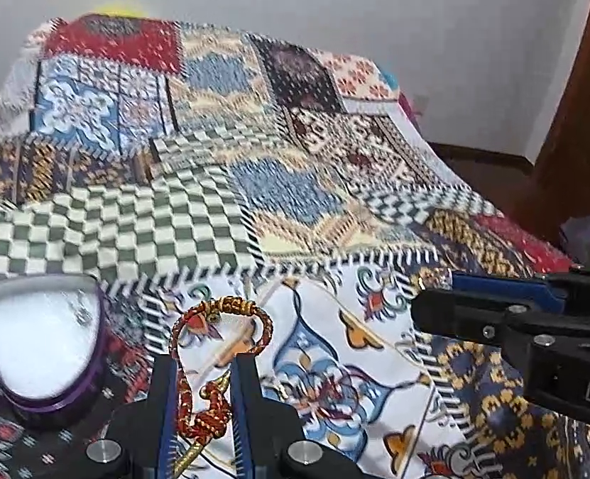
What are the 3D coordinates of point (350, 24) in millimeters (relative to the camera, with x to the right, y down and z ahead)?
(241, -812, 1518)

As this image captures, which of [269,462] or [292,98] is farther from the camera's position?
[292,98]

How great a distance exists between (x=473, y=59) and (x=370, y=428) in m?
1.931

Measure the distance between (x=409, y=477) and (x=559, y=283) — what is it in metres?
0.147

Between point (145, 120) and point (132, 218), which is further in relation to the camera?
point (145, 120)

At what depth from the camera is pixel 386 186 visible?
61.6 cm

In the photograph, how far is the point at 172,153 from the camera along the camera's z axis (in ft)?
1.714

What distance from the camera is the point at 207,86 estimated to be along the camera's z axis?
67.6 centimetres

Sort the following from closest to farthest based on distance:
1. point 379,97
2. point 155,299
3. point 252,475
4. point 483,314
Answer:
point 252,475, point 483,314, point 155,299, point 379,97

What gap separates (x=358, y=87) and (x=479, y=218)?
1.415 ft

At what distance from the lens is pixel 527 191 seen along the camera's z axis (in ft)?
6.822

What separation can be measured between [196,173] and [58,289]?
0.228 meters

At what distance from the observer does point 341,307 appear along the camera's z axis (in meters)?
0.313

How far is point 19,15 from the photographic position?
111.0 cm

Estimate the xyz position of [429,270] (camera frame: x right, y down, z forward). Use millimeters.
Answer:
(117, 25, 362)

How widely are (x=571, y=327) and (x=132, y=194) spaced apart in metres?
0.340

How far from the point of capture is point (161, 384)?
97 mm

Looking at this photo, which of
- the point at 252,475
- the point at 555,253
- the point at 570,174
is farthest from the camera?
the point at 570,174

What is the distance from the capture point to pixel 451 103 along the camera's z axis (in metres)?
1.889

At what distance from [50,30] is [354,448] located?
0.808 metres

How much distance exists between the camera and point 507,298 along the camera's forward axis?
0.156 metres

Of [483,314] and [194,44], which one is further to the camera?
[194,44]

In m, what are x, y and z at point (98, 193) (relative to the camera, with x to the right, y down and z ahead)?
(-0.174, -0.043, 0.360)
